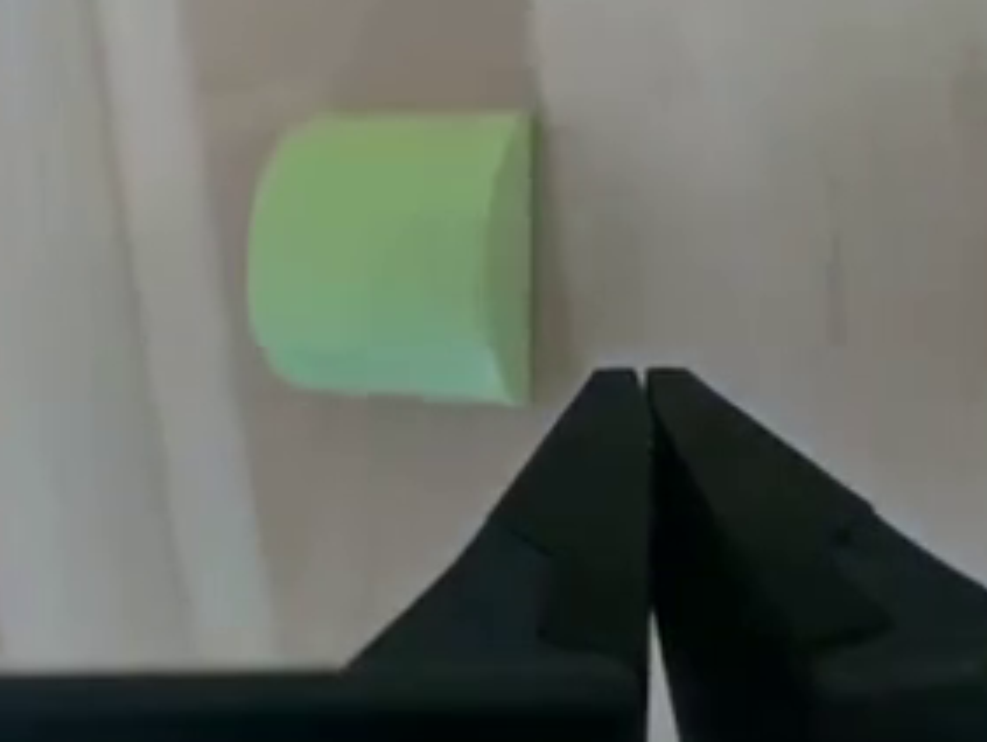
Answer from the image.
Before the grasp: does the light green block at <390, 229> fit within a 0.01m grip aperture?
No
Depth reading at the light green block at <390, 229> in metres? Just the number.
0.126
